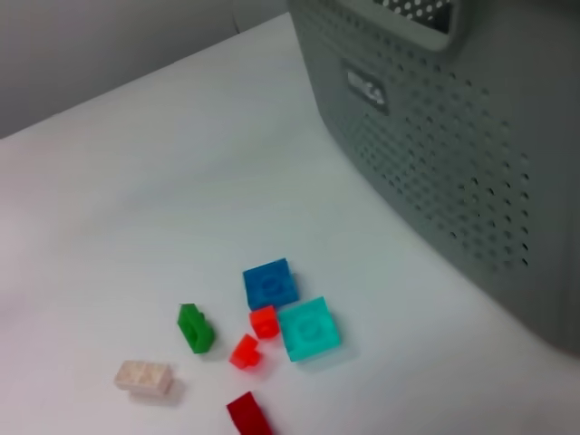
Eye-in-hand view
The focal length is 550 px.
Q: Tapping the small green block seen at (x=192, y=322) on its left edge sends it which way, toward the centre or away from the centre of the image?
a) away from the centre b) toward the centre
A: b
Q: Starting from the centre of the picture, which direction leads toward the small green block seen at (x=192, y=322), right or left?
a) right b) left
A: b
